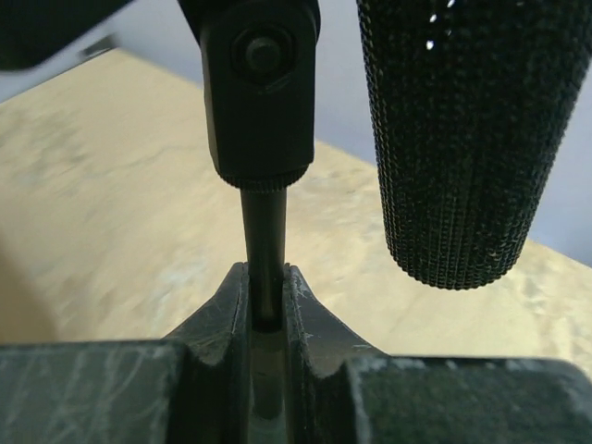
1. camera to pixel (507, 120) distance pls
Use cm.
That's 7.4cm.
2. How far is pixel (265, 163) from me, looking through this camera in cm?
It's about 8.6cm away.
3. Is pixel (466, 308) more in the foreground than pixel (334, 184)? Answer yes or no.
yes
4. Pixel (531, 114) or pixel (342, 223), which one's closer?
Pixel (531, 114).
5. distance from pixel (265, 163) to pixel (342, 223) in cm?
I get 27.8cm.
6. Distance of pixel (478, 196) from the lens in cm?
8.7cm.
